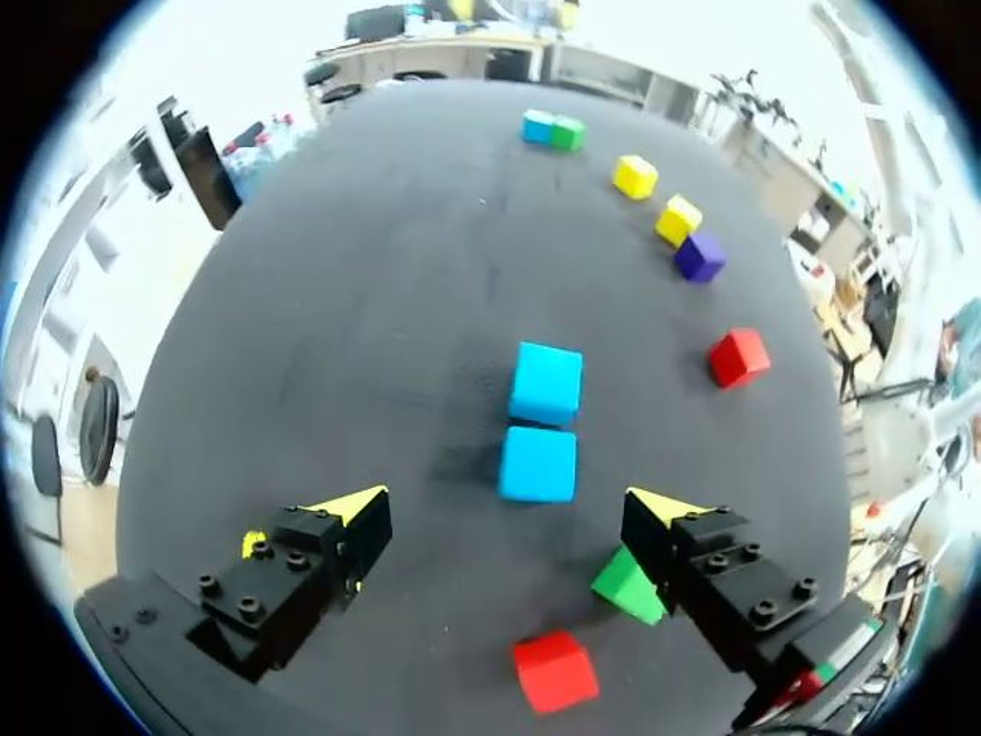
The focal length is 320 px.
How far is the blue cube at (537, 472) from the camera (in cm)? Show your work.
Physical span ≈ 3.1 cm
Edge pixels: (535, 502), (542, 430)
Span in the image = √((542 - 535)² + (502 - 430)²) = 72 px
Depth = focal length × physical span / span in the image = 320 × 3.1 / 72 = 13.8 cm
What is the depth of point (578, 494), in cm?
15.7
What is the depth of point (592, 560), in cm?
14.2
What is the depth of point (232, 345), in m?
0.170
